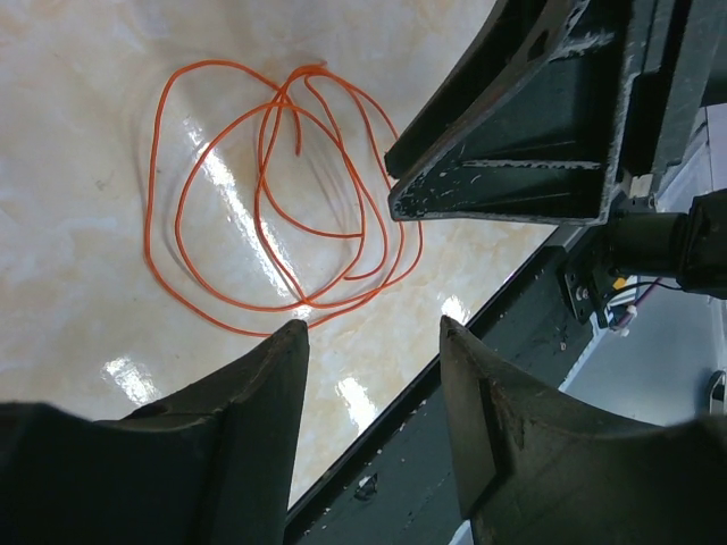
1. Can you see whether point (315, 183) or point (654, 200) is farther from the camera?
Point (654, 200).
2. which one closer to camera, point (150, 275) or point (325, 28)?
Point (150, 275).
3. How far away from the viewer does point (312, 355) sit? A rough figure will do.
Around 25 centimetres.
